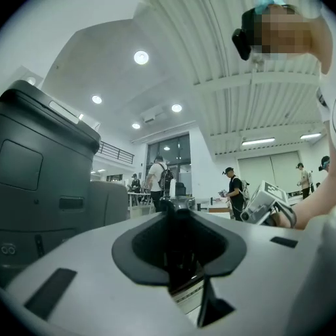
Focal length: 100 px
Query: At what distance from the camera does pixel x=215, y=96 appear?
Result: Approximately 1.45 m.
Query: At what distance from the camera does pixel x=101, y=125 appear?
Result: Approximately 4.58 m.
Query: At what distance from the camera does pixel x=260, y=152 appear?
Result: Approximately 3.28 m.
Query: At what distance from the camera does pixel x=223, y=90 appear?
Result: Approximately 1.29 m.
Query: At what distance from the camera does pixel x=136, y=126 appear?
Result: Approximately 5.39 m.
